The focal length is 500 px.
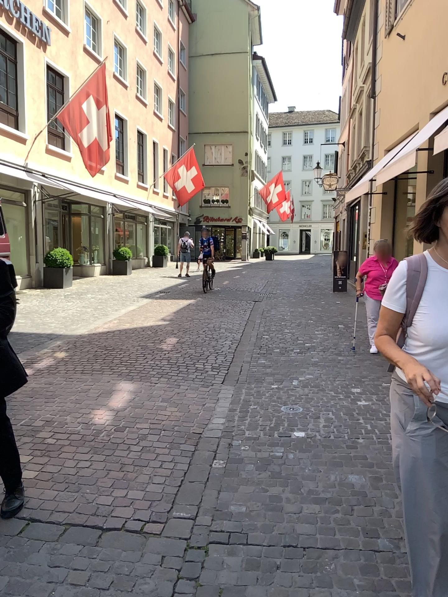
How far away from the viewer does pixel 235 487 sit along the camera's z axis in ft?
10.1

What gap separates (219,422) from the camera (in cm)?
418

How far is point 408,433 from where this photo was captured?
1773 mm

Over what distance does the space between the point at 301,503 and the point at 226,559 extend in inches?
25.5

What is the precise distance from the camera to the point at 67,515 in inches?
107

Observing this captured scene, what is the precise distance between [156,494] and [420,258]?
2.09 metres

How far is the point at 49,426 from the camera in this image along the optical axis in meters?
3.90

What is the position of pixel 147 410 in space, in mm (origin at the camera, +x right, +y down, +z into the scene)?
(-687, 1003, 4387)

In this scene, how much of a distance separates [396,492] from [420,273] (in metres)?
1.74

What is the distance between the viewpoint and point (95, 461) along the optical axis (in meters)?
3.36

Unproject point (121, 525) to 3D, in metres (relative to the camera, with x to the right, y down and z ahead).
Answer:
(-0.55, 1.22, 2.66)

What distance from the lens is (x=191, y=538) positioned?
256cm

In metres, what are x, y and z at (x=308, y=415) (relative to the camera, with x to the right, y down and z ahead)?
(0.72, 1.02, 4.30)

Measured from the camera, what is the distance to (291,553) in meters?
2.44

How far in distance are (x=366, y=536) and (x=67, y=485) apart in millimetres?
1753

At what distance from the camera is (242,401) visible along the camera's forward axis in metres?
4.70
